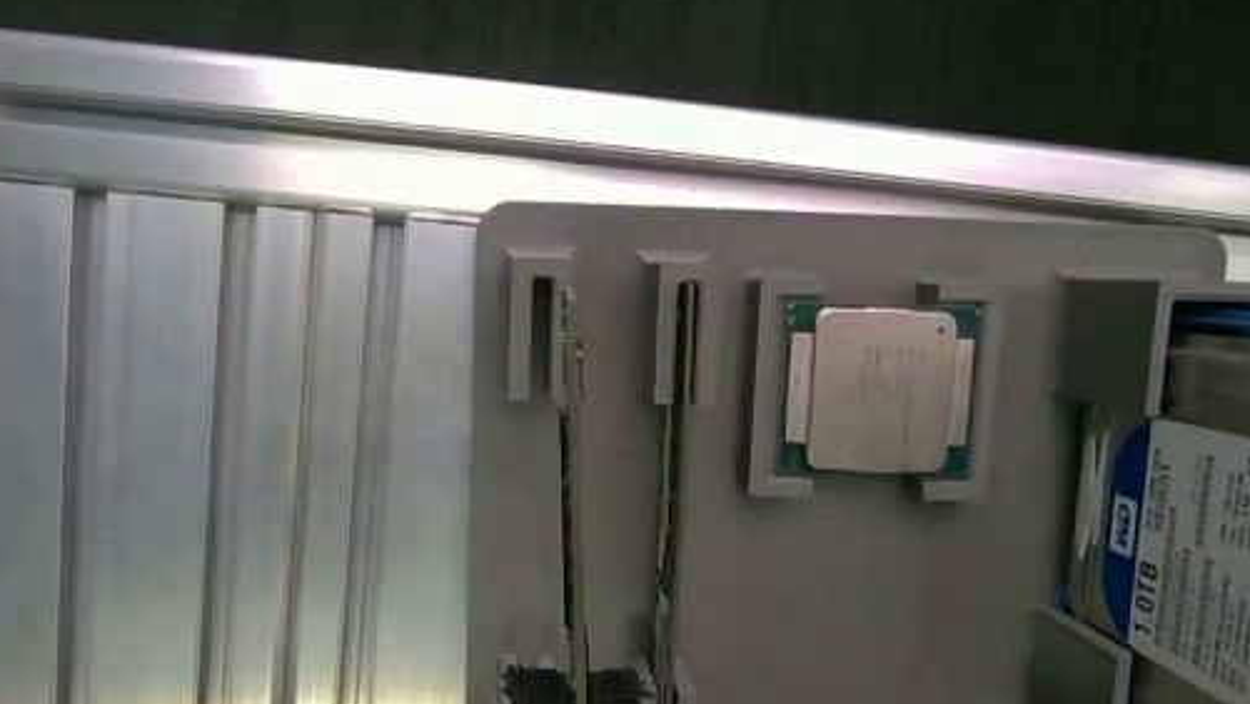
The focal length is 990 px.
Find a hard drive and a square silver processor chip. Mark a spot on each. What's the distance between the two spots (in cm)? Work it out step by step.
Hard drive: at (1236, 582), depth ≈ 21.2 cm
Square silver processor chip: at (884, 393), depth ≈ 25.5 cm
Gap across the image ≈ 7.5 cm
Depth gap = 25.5 - 21.2 = 4.3 cm
Total distance = √(gap across the image² + depth gap²) = √(7.5² + 4.3²) = 8.6 cm
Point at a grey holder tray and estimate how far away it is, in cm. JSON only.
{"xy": [864, 607], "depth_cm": 27.5}
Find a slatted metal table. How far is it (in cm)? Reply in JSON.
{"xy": [188, 532], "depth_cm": 27.1}
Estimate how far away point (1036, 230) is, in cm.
26.8
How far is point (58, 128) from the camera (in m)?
0.26
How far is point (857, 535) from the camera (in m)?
0.27
